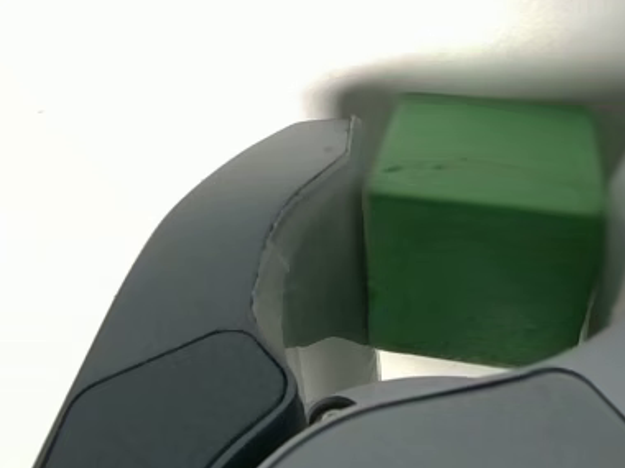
The camera sees the spot at pixel (51, 9) at a depth of fifteen centimetres.
From the lens, the spot at pixel (163, 378) is about seven centimetres away.
In camera coordinates, the spot at pixel (226, 122) has a depth of sixteen centimetres.
